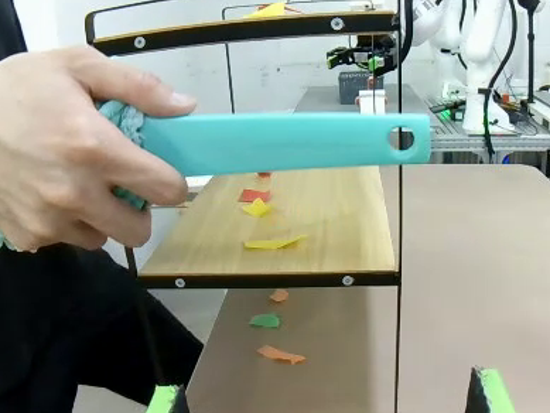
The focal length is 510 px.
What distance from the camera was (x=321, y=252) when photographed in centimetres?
39.4

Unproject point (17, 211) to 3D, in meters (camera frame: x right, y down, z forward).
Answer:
(-0.124, 0.001, 0.227)

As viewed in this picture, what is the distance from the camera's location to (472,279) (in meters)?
0.64

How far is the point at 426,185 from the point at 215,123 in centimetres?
80.8

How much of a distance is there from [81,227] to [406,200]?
76.4 centimetres

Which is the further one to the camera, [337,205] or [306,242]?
[337,205]

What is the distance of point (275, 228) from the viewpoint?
444mm

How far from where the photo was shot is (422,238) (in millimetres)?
771

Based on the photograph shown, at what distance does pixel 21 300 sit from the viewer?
1.944 ft

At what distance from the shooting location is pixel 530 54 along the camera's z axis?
234.9 centimetres

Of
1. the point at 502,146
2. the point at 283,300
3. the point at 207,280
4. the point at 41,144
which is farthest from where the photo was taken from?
the point at 502,146

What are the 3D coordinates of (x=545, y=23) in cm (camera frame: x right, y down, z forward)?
(191.2, -134.1, 316.6)

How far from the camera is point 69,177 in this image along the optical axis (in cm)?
21.8

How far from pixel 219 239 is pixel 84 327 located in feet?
1.24

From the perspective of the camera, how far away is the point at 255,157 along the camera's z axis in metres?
0.25

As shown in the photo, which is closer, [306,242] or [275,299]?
[306,242]

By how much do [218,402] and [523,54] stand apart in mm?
3198

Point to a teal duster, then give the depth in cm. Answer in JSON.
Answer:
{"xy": [289, 143], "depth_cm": 24.8}
